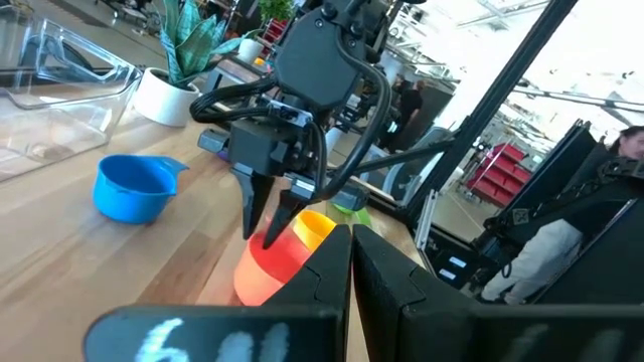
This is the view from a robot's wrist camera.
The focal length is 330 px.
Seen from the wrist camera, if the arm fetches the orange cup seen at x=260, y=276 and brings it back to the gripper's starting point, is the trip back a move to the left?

no

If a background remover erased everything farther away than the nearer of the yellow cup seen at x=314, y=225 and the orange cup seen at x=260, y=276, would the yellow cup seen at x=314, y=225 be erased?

yes

